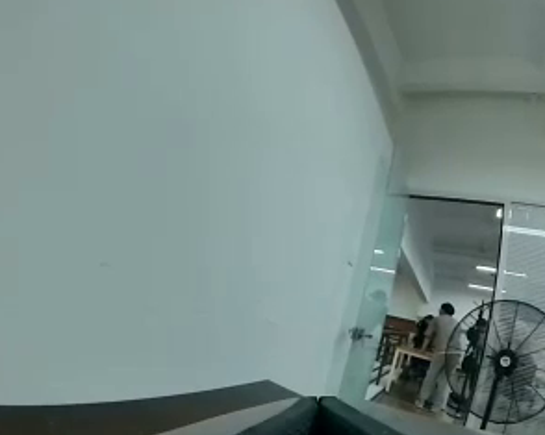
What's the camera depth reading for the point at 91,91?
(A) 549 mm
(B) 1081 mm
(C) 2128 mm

A

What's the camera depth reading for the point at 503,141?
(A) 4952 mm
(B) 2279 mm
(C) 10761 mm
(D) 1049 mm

B

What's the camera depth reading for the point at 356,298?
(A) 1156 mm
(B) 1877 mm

B

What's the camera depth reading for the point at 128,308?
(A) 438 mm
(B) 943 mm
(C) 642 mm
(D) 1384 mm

C

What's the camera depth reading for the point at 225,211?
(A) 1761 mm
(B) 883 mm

B

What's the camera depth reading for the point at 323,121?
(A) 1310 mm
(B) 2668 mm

A

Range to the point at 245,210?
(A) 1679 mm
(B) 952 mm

B

